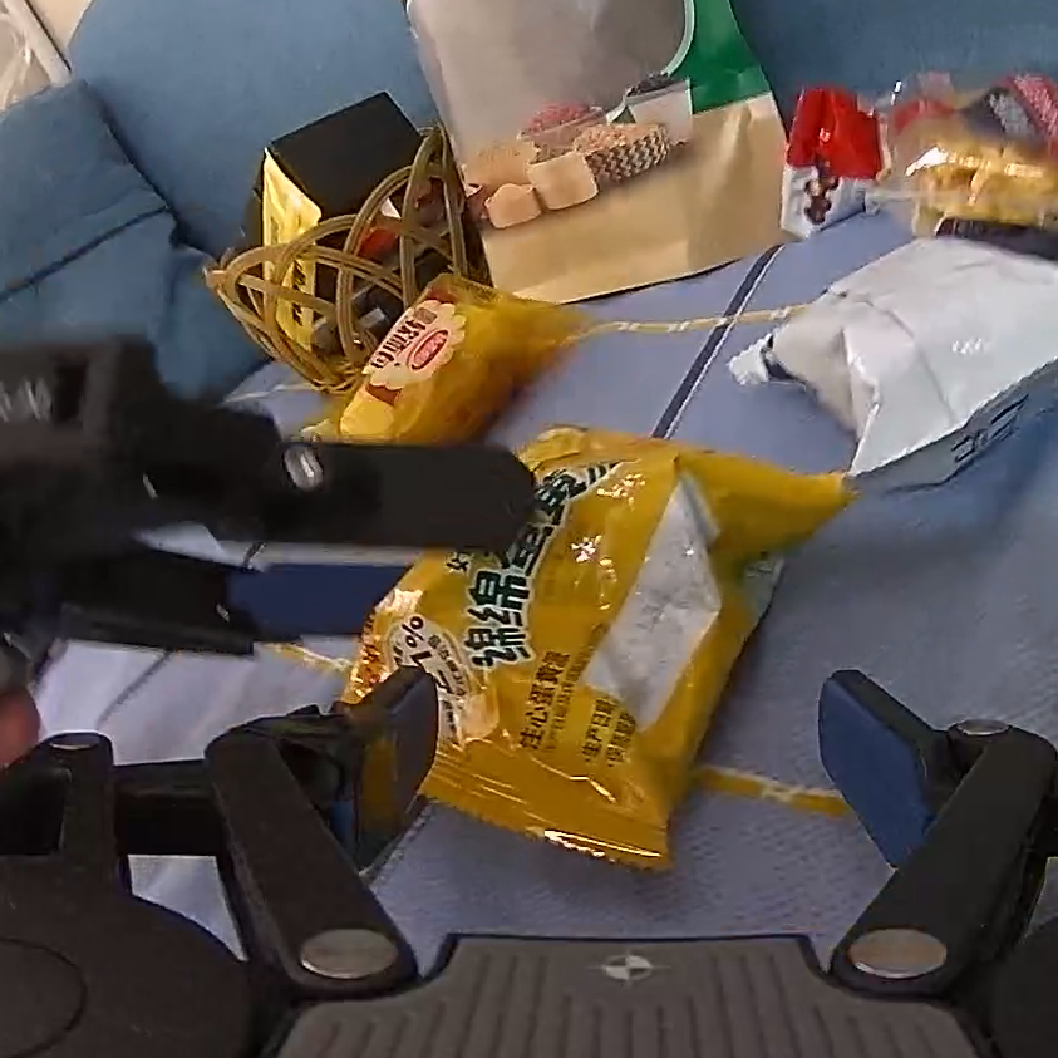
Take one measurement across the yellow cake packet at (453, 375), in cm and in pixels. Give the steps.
True size ≈ 4.9 cm
Edge pixels: (398, 322), (498, 420)
Size in pixels = √((498 - 398)² + (420 - 322)²) = 140 px
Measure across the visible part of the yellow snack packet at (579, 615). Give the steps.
True size ≈ 8.0 cm
Edge pixels: (480, 819), (666, 441)
Size in pixels = √((666 - 480)² + (819 - 441)²) = 421 px
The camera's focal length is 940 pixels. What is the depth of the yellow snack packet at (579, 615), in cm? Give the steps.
Distance from the camera = focal length × true size / size in pixels = 940 × 8.0 / 421 = 17.9 cm
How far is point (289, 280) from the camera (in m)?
0.392
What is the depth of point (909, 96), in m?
0.251
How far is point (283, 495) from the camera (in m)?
0.131
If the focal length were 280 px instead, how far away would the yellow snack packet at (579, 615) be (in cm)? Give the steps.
Distance from the camera = focal length × true size / size in pixels = 280 × 8.0 / 421 = 5.3 cm
